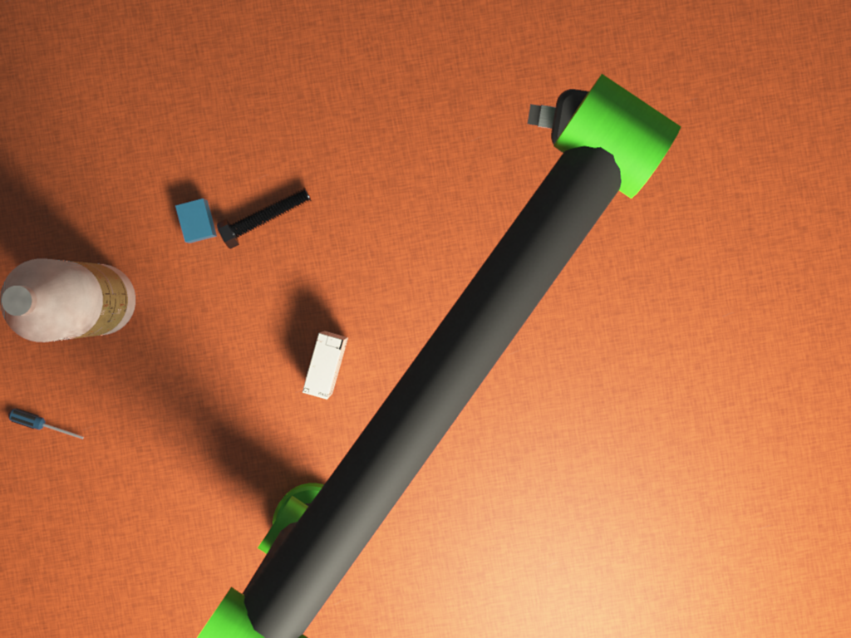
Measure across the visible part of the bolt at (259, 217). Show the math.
True size ≈ 11.7 cm
Edges: (221, 237), (307, 194)
Apparent size = √((307 − 221)² + (237 − 194)²) = 96 px
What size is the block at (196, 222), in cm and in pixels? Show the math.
True size ≈ 4.6 cm
Edges: (191, 202), (201, 239)
Apparent size = √((201 − 191)² + (239 − 202)²) = 38 px
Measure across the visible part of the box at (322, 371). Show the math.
True size ≈ 7.5 cm
Edges: (316, 396), (333, 334)
Apparent size = √((333 − 316)² + (396 − 334)²) = 64 px
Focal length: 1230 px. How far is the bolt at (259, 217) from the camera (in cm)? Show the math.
Distance = focal length × true size ÷ apparent size = 1230 × 11.7 ÷ 96 = 149.9 cm
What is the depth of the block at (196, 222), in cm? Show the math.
Distance = focal length × true size ÷ apparent size = 1230 × 4.6 ÷ 38 = 148.9 cm
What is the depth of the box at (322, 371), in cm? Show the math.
Distance = focal length × true size ÷ apparent size = 1230 × 7.5 ÷ 64 = 144.1 cm
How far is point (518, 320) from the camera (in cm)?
97.7
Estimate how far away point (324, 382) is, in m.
1.446
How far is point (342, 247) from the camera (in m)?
1.525
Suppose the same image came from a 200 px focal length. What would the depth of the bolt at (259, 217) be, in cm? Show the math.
Distance = focal length × true size ÷ apparent size = 200 × 11.7 ÷ 96 = 24.4 cm
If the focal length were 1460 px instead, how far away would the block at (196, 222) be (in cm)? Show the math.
Distance = focal length × true size ÷ apparent size = 1460 × 4.6 ÷ 38 = 176.7 cm
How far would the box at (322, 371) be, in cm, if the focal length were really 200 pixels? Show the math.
Distance = focal length × true size ÷ apparent size = 200 × 7.5 ÷ 64 = 23.4 cm
